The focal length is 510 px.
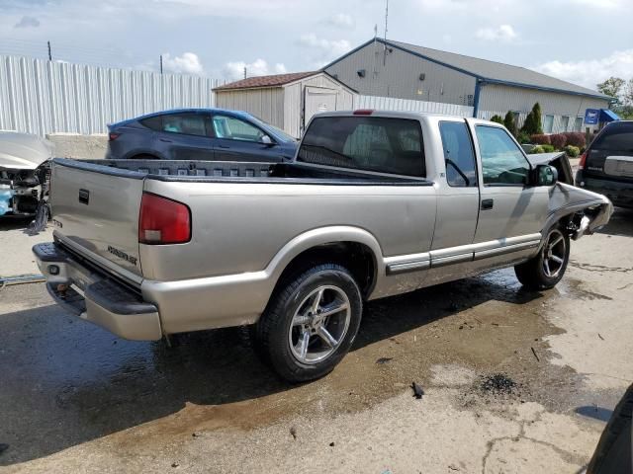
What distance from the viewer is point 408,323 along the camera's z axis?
4.66 metres

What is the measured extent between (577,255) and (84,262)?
673cm

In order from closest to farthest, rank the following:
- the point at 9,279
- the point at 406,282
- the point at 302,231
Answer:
the point at 302,231, the point at 406,282, the point at 9,279

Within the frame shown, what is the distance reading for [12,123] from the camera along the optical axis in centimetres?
1065

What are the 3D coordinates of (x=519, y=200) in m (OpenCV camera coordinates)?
(1.87, -0.33, 4.72)

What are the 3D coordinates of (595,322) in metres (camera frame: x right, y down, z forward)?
(2.68, 0.82, 4.91)

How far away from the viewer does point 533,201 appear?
4.89 metres

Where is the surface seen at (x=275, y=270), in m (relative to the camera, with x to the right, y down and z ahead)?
(-0.24, 0.19, 3.00)

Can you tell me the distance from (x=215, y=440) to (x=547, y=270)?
4.23 meters

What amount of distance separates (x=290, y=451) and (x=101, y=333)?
209 cm

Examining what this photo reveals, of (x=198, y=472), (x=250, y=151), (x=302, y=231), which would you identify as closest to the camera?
(x=198, y=472)

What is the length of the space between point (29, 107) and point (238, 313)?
32.9 feet

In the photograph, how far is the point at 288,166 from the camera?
4.97 meters

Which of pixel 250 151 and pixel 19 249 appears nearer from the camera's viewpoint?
pixel 19 249

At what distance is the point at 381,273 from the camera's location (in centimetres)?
365

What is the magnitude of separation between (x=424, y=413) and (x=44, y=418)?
228 cm

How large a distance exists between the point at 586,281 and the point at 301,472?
16.1 feet

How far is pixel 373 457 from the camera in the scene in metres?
2.77

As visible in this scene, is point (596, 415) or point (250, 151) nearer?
point (596, 415)

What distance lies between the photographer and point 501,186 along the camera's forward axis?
453 cm

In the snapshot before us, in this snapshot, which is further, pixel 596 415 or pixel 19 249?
pixel 19 249

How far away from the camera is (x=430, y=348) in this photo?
4.18 meters

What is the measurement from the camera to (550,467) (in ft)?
9.10
